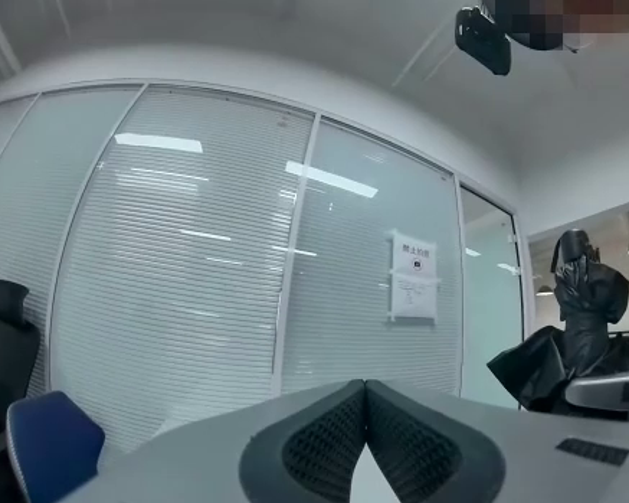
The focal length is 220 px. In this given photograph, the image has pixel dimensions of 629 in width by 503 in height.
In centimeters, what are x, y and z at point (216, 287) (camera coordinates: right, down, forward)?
(-39.8, 13.8, 86.7)

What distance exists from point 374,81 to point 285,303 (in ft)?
5.57

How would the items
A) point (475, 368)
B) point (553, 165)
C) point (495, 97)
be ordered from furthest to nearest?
1. point (495, 97)
2. point (553, 165)
3. point (475, 368)

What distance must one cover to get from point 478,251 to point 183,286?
5.806ft

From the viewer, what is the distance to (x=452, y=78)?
1424mm

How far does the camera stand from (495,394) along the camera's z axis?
1025 millimetres

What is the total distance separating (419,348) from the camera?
38.35 inches

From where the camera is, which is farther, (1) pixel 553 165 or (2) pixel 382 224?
(1) pixel 553 165

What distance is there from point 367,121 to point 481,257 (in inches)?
49.00

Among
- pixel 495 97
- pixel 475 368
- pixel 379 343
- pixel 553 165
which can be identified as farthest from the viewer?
pixel 495 97

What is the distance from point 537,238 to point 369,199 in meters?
1.78

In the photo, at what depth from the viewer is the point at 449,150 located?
1.44 meters

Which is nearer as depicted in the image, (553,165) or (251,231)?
(251,231)

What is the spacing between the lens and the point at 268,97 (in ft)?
3.75

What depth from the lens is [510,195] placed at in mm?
1549

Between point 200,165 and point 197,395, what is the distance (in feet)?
3.22

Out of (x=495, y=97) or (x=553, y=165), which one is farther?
(x=495, y=97)

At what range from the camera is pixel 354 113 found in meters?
1.27

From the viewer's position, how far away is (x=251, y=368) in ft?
2.65

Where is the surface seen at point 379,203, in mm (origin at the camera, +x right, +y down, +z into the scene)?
(345, -266, 1142)

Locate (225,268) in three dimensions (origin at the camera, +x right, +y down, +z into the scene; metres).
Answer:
(-0.368, 0.066, 0.894)

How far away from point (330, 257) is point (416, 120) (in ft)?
4.30

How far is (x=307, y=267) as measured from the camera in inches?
38.11
